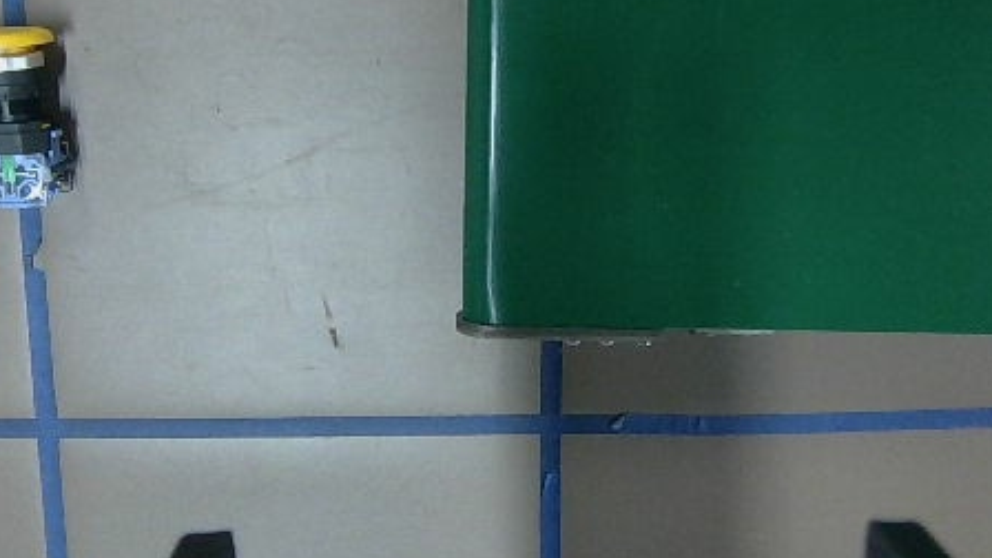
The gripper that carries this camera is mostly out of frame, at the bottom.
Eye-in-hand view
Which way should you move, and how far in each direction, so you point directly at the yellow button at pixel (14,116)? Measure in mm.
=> 206 to the left; 53 up
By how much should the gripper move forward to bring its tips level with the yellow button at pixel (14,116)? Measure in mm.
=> 285
